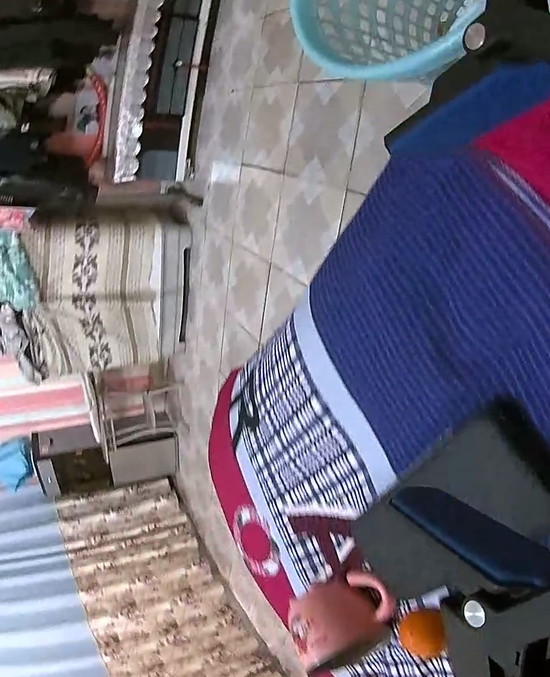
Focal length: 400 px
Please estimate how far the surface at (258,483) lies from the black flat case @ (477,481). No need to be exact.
Measured in 3D, the distance from the surface at (258,483) to the black flat case @ (477,481) is 254 millimeters.

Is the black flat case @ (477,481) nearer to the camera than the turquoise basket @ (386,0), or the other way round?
Between the turquoise basket @ (386,0) and the black flat case @ (477,481), the one more in the foreground is the black flat case.

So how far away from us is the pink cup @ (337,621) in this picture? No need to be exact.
In this image, the depth of the pink cup @ (337,621) is roughly 246 millimeters.

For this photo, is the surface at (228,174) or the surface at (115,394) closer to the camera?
In this photo, of the surface at (228,174) and the surface at (115,394), the one closer to the camera is the surface at (228,174).

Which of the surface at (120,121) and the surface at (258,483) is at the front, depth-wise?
Between the surface at (120,121) and the surface at (258,483), the one that comes first in depth is the surface at (258,483).

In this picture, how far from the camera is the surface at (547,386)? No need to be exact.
The scene depth at the surface at (547,386) is 158 millimeters.

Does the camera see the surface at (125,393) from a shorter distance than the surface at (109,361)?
No

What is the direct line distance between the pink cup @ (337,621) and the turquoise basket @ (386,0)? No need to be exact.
The vector from the pink cup @ (337,621) to the turquoise basket @ (386,0) has a length of 572 millimeters.

